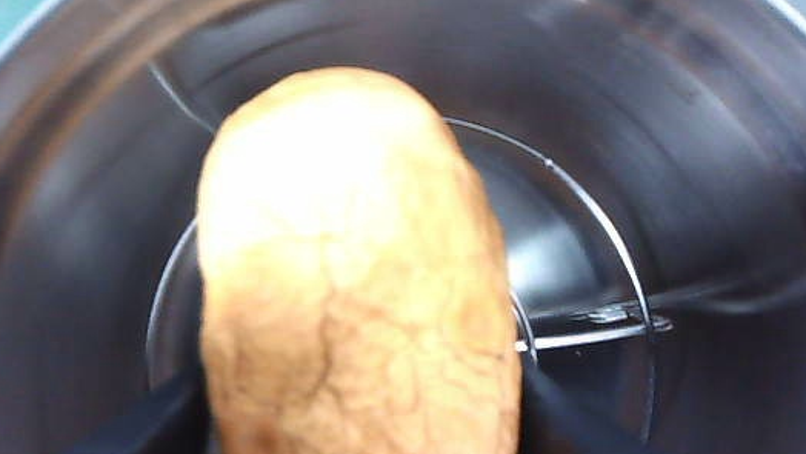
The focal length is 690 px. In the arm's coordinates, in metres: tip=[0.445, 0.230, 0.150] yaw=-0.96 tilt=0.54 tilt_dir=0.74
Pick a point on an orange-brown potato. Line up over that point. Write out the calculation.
Orange-brown potato: at (353, 342)
Spot straight below the gripper: (362, 382)
Gap right in the image ≈ 0.001 m
Gap up in the image ≈ 0.008 m
Image right, in the arm's axes = (cos(yaw), sin(yaw)) = (cos(-0.96), sin(-0.96)) = (0.574, -0.819)
Image up, in the arm's axes = (-sin(yaw), cos(yaw)) = (0.819, 0.574)
Move = gap right × image right + gap up × image up = 0.001 × (0.574, -0.819) + 0.008 × (0.819, 0.574) = (0.007, 0.004) m
Target = tip + move = (0.445, 0.230) + (0.007, 0.004) = (0.452, 0.234) m
Length of the move = √(0.007² + 0.004²) = 0.008 m
Lined up before moving (within 0.02 m)? 0.008 < 0.02, so yes
